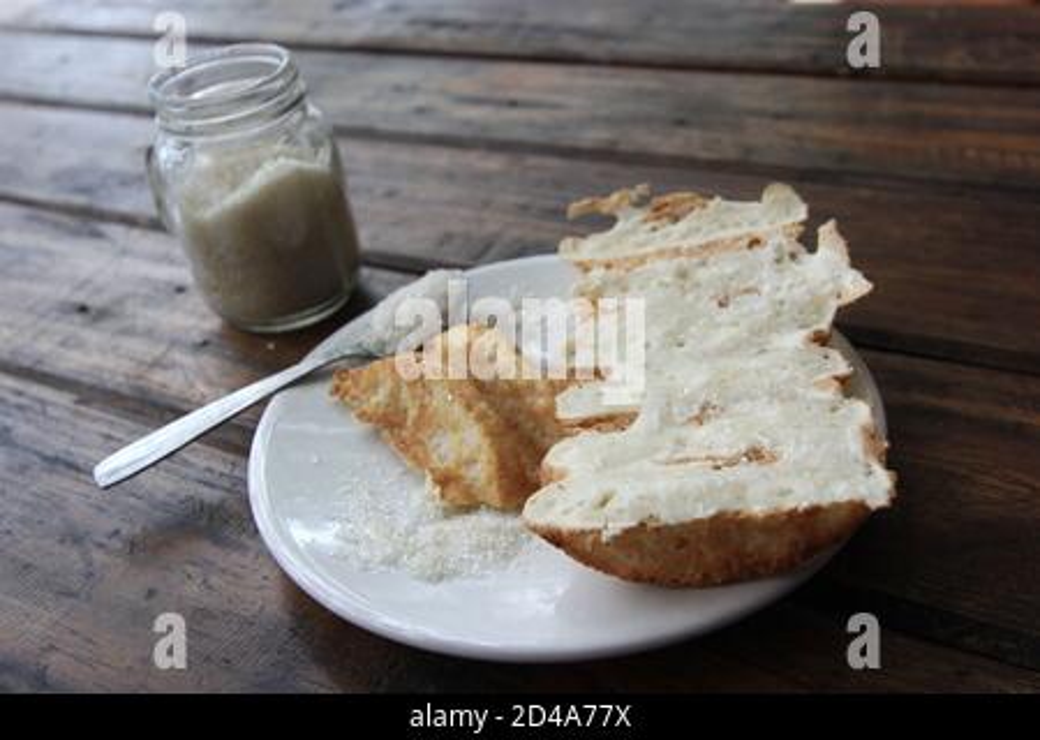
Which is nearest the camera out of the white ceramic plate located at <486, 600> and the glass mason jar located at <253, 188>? Checking the white ceramic plate located at <486, 600> against the glass mason jar located at <253, 188>, the one with less depth is the white ceramic plate.
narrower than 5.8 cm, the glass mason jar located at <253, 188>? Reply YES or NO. NO
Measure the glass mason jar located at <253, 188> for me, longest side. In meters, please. From one end to the other, the glass mason jar located at <253, 188> is roughly 0.125 m.
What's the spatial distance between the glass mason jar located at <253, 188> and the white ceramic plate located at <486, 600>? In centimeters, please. The glass mason jar located at <253, 188> and the white ceramic plate located at <486, 600> sit about 24.3 cm from each other.
